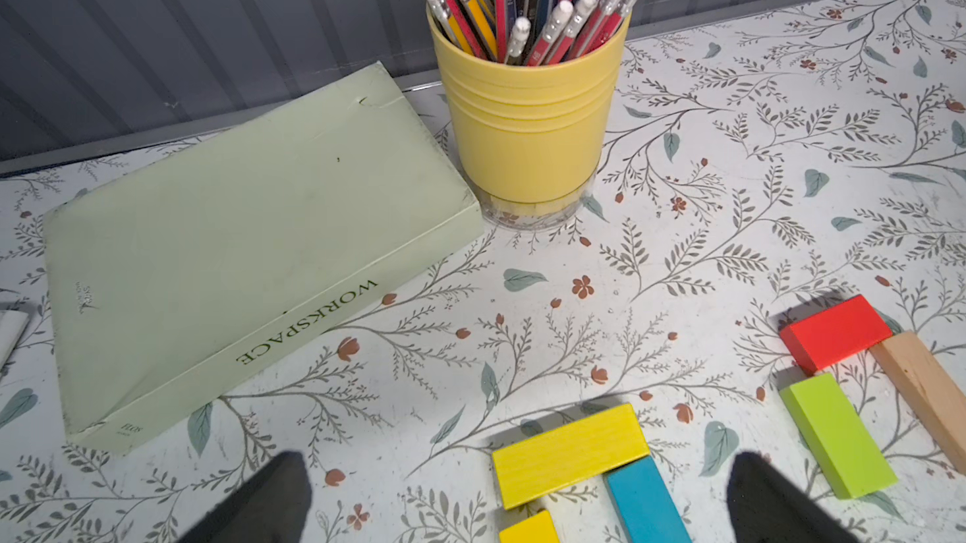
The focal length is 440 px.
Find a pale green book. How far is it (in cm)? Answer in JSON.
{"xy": [232, 248], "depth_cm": 30.7}
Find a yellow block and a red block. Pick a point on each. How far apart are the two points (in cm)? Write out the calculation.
Yellow block: at (539, 465), depth ≈ 25.8 cm
Red block: at (847, 328), depth ≈ 29.1 cm
Difference across the image ≈ 21.5 cm
Depth difference = 29.1 − 25.8 = 3.3 cm
Distance = √(difference across the image² + depth difference²) = √(21.5² + 3.3²) = 21.8 cm
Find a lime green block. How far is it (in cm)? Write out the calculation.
Pixel: (856, 468)
Edges: (811, 452), (862, 423)
Apparent span = √((862 − 811)² + (452 − 423)²) = 59 px
Actual span ≈ 3.4 cm
Depth = focal length × actual span / apparent span = 440 × 3.4 / 59 = 25.4 cm
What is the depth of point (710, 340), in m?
0.306
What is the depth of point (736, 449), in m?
0.271
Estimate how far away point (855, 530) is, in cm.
24.7
